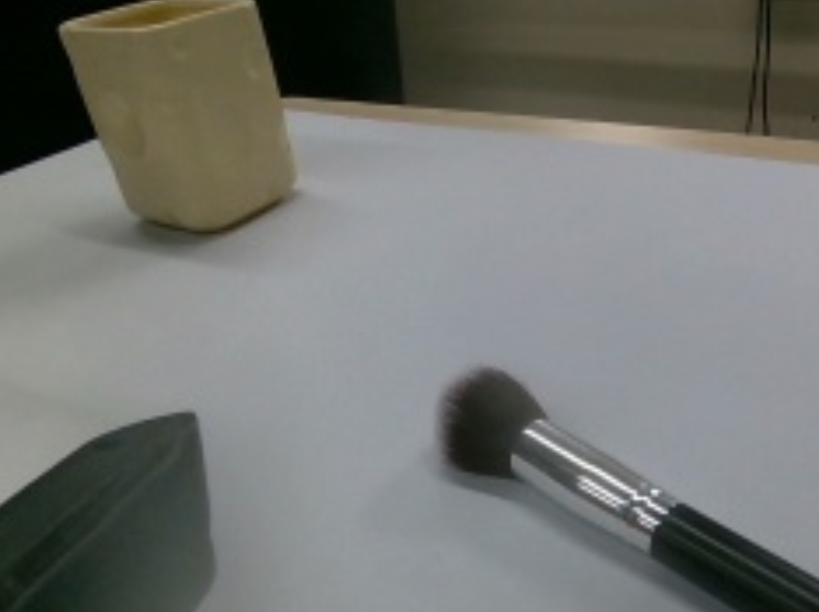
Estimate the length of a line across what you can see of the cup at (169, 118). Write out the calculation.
Real size ≈ 9.8 cm
Edge pixels: (99, 136), (279, 91)
Size in pixels = √((279 − 99)² + (136 − 91)²) = 186 px
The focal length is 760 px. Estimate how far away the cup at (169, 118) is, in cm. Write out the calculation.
Distance from the camera = focal length × real size ÷ size in pixels = 760 × 9.8 ÷ 186 = 40.0 cm
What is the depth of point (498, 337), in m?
0.307
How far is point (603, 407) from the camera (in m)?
0.264
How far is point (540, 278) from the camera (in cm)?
34.4
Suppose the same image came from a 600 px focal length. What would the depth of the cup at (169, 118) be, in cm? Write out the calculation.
Distance from the camera = focal length × real size ÷ size in pixels = 600 × 9.8 ÷ 186 = 31.6 cm
